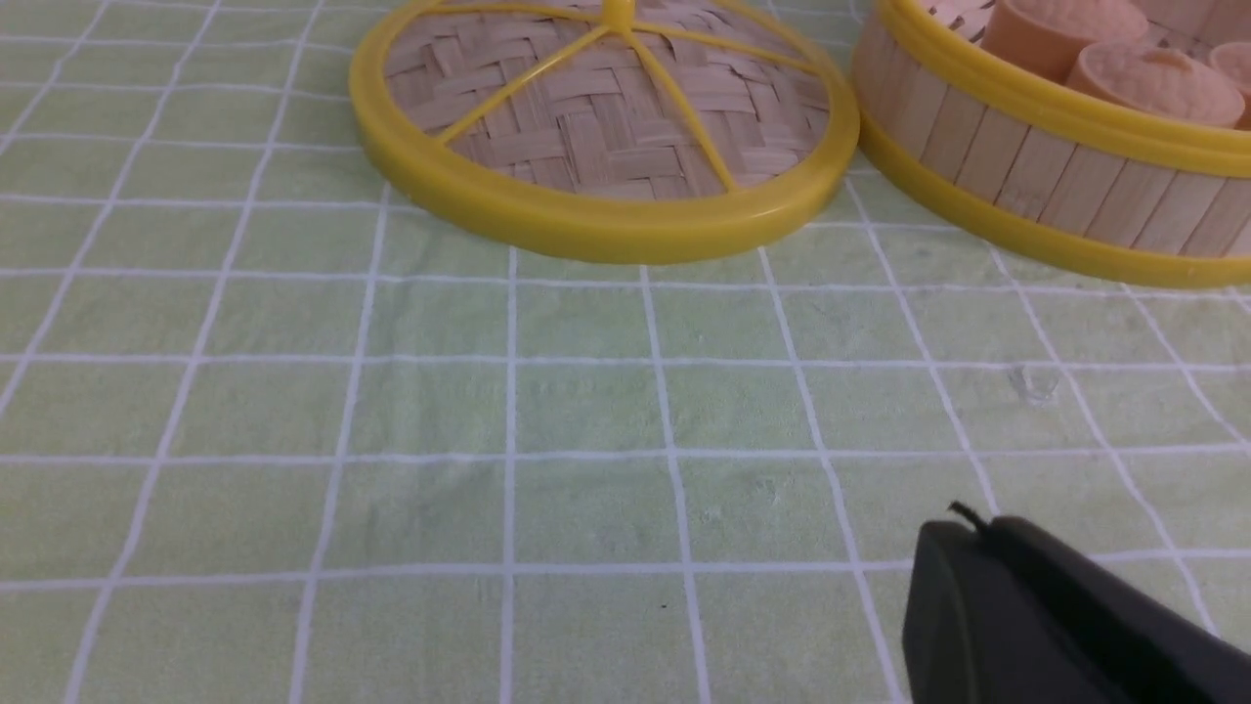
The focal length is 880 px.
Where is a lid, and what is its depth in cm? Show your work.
Position in the image: (602, 128)
Endpoints: (362, 132), (858, 132)
Span in pixels = 858 − 362 = 496 px
Actual span ≈ 19.1 cm
Depth = focal length × actual span / span in pixels = 880 × 19.1 / 496 = 33.9 cm
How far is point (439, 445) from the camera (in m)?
0.248
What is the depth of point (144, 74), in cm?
36.2
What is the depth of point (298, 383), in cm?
25.8
